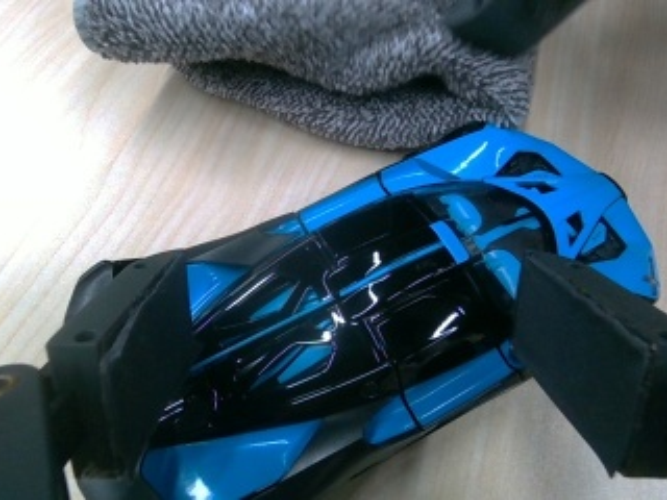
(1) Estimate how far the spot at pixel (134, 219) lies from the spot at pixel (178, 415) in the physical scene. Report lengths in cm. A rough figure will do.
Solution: 9 centimeters
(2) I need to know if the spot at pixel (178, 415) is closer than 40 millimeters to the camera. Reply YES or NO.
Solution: NO
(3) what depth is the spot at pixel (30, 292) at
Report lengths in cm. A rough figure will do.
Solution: 14 centimeters
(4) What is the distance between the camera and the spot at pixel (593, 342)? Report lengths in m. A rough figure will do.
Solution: 0.07 meters
